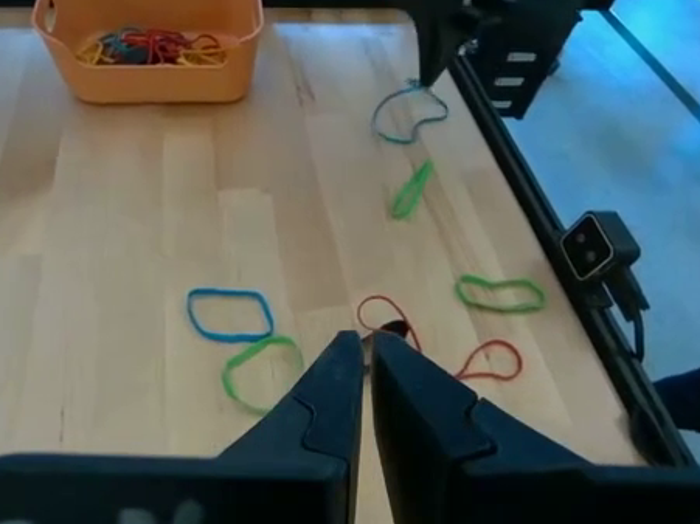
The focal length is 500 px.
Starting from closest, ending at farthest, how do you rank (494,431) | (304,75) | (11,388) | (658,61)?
(494,431) < (11,388) < (304,75) < (658,61)

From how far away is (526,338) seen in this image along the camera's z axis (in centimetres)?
40.8

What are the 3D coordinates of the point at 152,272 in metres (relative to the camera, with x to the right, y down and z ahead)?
(-0.155, 0.008, 0.381)

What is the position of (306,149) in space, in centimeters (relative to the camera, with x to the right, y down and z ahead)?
(-4.3, -10.9, 48.9)

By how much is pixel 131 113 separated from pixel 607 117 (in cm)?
204.1

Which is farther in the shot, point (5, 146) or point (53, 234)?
point (5, 146)

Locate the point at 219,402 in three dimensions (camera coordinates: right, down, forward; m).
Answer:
(-0.089, 0.095, 0.333)

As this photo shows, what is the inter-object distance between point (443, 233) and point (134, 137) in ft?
0.986

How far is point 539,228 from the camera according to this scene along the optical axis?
1.569ft

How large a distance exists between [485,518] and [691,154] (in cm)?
236.4

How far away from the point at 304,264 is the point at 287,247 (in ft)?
0.072

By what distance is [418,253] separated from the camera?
0.438 meters

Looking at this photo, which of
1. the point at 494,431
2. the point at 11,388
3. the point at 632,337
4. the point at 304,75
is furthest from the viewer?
the point at 304,75

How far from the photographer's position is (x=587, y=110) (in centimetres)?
206.2

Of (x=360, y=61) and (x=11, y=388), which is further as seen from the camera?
(x=360, y=61)

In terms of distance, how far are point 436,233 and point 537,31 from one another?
1.502ft

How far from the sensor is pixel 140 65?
1.461 feet

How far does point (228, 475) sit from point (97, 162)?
46.9 cm

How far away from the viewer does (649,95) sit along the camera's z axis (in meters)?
2.202

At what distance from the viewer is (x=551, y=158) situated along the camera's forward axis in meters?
1.847

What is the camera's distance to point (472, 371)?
1.256 ft

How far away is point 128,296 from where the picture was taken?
365 mm

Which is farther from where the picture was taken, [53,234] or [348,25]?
[348,25]
